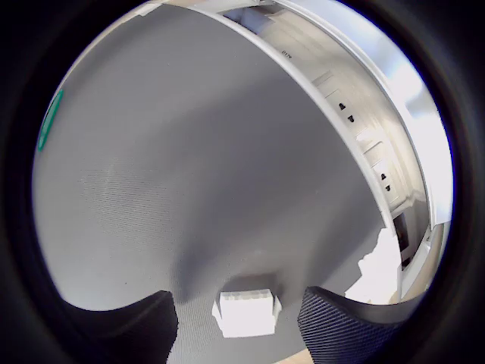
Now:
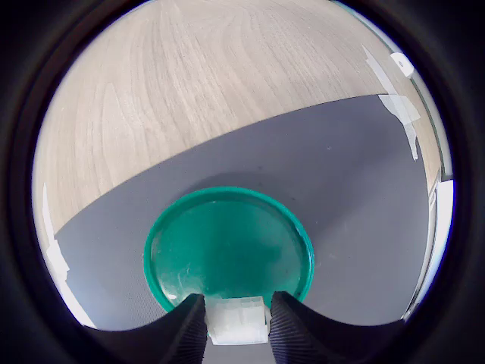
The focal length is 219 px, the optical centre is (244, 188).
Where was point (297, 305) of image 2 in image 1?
on the gripper
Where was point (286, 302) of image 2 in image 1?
on the gripper
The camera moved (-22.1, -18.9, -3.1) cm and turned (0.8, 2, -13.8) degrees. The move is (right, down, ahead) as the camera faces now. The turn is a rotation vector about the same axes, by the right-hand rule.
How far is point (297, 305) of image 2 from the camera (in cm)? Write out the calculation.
Same point in image 1: it moves with the camera, so can't triangulate
Depth by eye ≈ 6.4 cm
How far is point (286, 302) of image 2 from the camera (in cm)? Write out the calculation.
Same point in image 1: it moves with the camera, so can't triangulate
Depth by eye ≈ 6.7 cm
